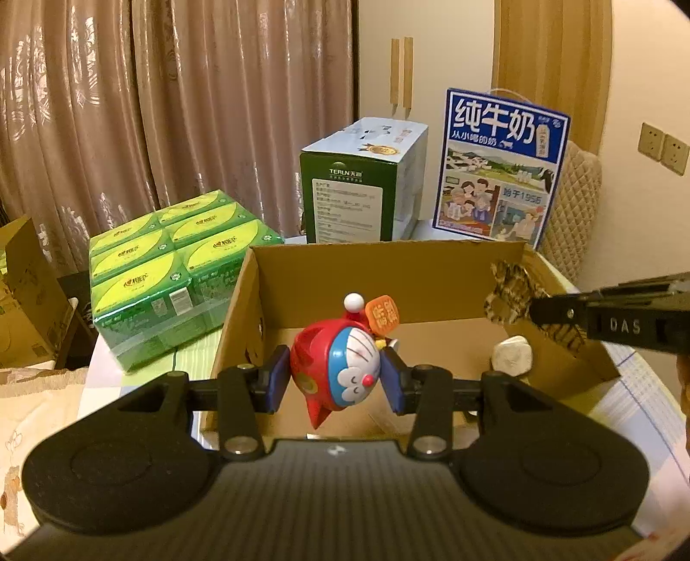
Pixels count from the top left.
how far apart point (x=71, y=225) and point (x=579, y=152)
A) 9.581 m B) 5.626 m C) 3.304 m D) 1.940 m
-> D
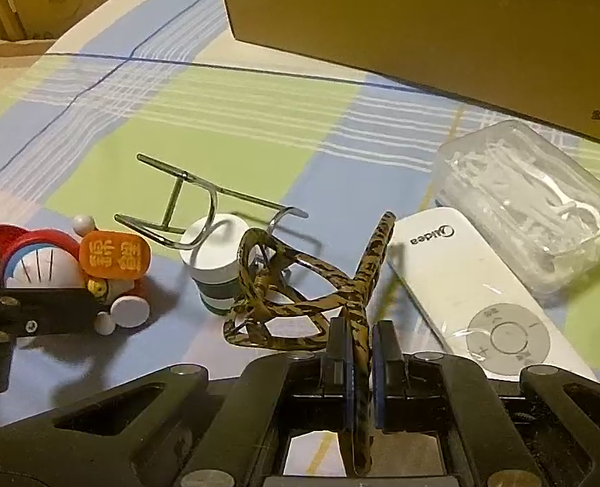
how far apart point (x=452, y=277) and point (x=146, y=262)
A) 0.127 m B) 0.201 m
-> A
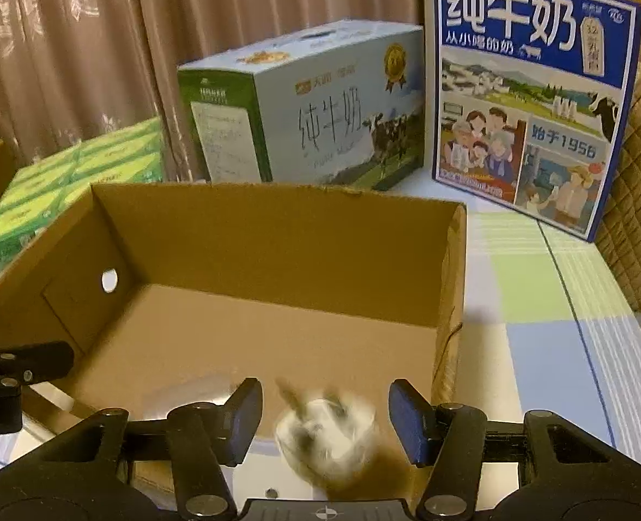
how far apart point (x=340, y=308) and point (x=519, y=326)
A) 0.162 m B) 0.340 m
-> A
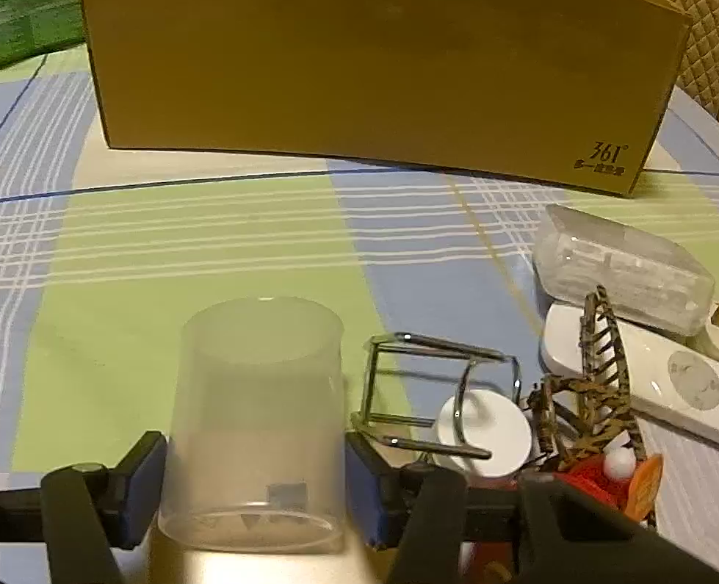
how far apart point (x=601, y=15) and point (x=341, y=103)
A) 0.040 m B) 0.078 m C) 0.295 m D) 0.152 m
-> D
